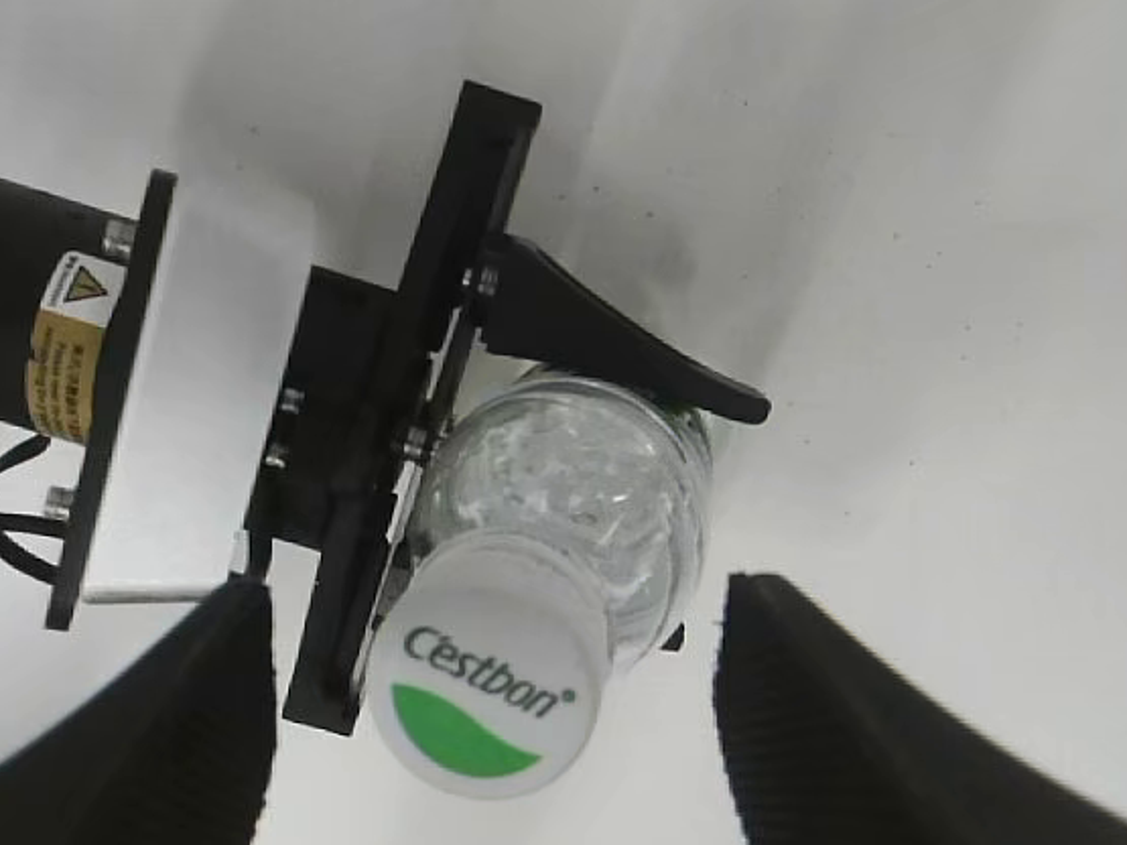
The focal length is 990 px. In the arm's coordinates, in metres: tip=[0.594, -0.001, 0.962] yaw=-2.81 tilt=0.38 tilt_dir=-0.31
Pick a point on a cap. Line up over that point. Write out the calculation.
Cap: pixel (486, 691)
Spot straight below the gripper: (502, 645)
Error right in the picture ≈ -0.002 m
Error up in the picture ≈ -0.006 m
Picture right, in the arm's axes = (cos(yaw), sin(yaw)) = (cos(-2.81), sin(-2.81)) = (-0.946, -0.326)
Picture up, in the arm's axes = (-sin(yaw), cos(yaw)) = (0.326, -0.946)
Move = error right * picture right + error up * picture up = -0.002 * (-0.946, -0.326) + (-0.006) * (0.326, -0.946) = (0.000, 0.006) m
Target = tip + move = (0.594, -0.001) + (0.000, 0.006) = (0.594, 0.005) m
Distance to move = sqrt(0.000^2 + 0.006^2) = 0.006 m
Already lined up (within 0.02 m)? 0.006 < 0.02, so yes
